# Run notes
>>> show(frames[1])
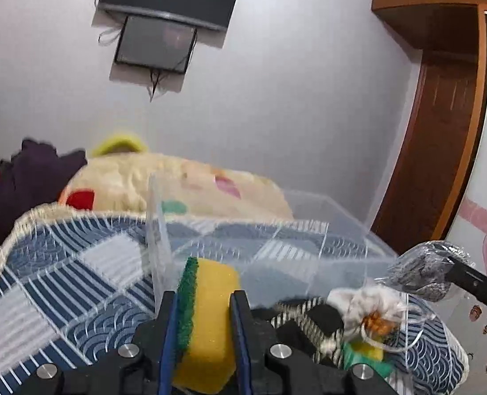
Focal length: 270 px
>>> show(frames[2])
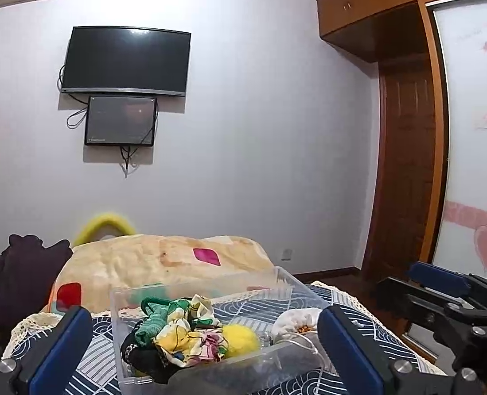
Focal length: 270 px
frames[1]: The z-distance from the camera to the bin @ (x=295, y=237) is 40 centimetres.
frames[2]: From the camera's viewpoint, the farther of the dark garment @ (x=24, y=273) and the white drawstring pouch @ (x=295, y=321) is the dark garment.
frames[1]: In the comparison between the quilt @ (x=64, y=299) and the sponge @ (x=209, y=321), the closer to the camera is the sponge.
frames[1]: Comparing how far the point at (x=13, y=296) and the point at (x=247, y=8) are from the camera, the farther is the point at (x=247, y=8).
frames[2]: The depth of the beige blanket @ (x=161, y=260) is 78 centimetres.
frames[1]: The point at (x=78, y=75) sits 119 centimetres from the camera.
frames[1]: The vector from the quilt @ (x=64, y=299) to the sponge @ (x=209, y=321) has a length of 16 centimetres.
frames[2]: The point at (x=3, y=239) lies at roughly 116 centimetres from the camera.
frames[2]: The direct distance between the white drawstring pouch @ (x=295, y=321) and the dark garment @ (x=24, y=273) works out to 71 centimetres.
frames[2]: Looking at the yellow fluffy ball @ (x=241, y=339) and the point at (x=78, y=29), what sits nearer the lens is the yellow fluffy ball @ (x=241, y=339).
